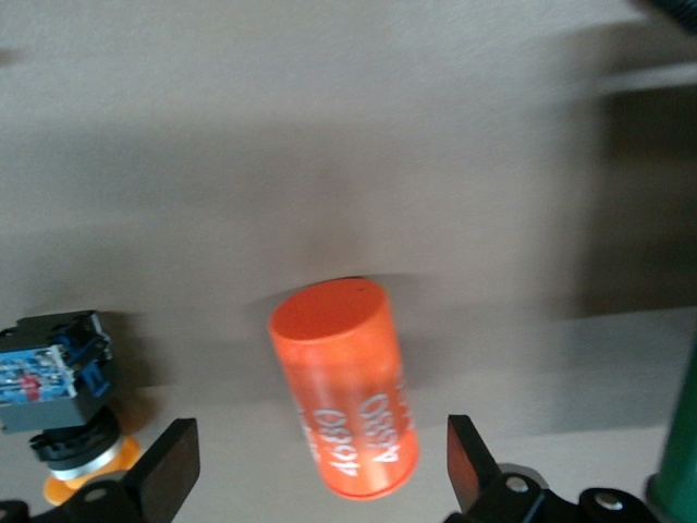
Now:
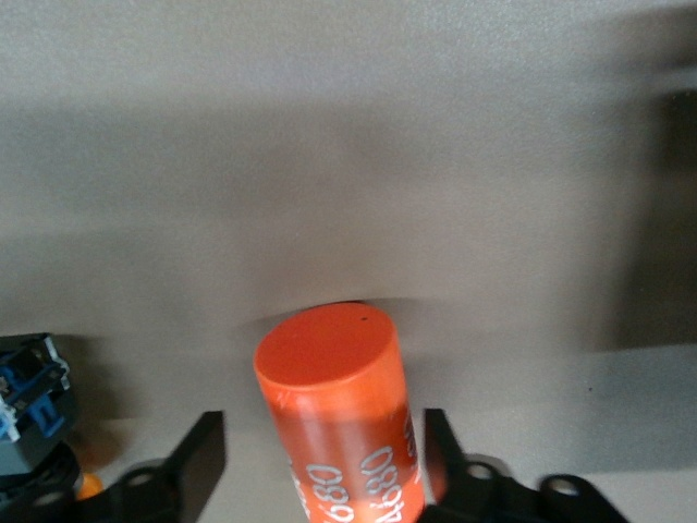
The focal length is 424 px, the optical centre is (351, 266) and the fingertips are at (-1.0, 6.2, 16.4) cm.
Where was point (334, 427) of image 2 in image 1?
[337, 375]
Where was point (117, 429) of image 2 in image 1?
[150, 396]
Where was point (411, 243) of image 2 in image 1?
[399, 226]
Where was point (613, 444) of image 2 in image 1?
[588, 403]
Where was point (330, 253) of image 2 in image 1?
[331, 236]
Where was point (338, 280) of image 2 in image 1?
[338, 259]
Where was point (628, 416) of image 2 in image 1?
[600, 378]
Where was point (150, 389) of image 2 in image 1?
[179, 360]
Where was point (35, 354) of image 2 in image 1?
[84, 327]
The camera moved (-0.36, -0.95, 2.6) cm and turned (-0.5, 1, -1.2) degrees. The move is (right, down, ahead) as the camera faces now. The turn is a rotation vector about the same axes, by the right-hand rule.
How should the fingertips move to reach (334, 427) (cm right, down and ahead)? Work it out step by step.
In image 1: (337, 375)
Lens distortion: small
Corrected for the turn = (337, 375) rotated by (0.5, -1, 1.2) degrees = (327, 371)
Shift in y = 371 - 427 = -56 px
Pixels from centre = 371 - 266 = 105 px
Depth = (focal length * move down - pixels from centre * move ahead) / shift = (424 * (-0.95) - 105 * 2.6) / (-56) = (-402.8 - 273) / (-56) = -675.8 / (-56) = 12.1 cm
Right of the camera = (x - centre x) * depth / focal length = (334 - 351) * 12.1 / 424 = -0.5 cm
Down from the camera = (y - centre y) * depth / focal length = (427 - 266) * 12.1 / 424 = 4.6 cm
Offset = (right, down, depth) - fingertips = (-0.5, 4.6, 12.1) - (-1.0, 6.2, 16.4) = (0.5, -1.6, -4.3) cm
Between the fingers? no
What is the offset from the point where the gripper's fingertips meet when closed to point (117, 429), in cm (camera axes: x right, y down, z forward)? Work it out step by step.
In image 1: (150, 396)
Lens distortion: small
Corrected for the turn = (150, 396) rotated by (0.5, -1, 1.2) degrees = (139, 389)
Shift in y = 389 - 429 = -40 px
Pixels from centre = 389 - 266 = 123 px
Depth = (focal length * move down - pixels from centre * move ahead) / shift = (424 * (-0.95) - 123 * 2.6) / (-40) = (-402.8 - 319.8) / (-40) = -722.6 / (-40) = 18.1 cm
Right of the camera: about -10.2 cm
Down from the camera: about 7.1 cm
Offset = (right, down, depth) - fingertips = (-10.2, 7.1, 18.1) - (-1.0, 6.2, 16.4) = (-9.2, 0.9, 1.7) cm
Between the fingers? no
